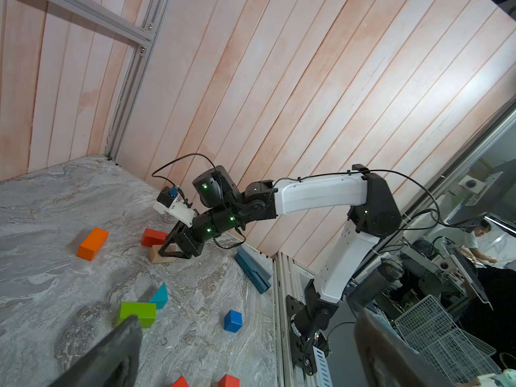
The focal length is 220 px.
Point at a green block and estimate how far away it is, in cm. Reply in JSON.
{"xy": [144, 309], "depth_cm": 39.1}
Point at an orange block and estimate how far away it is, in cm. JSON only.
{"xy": [91, 245], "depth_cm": 42.9}
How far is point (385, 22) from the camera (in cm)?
61.4
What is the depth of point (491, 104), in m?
0.67
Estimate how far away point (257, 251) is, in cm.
84.6
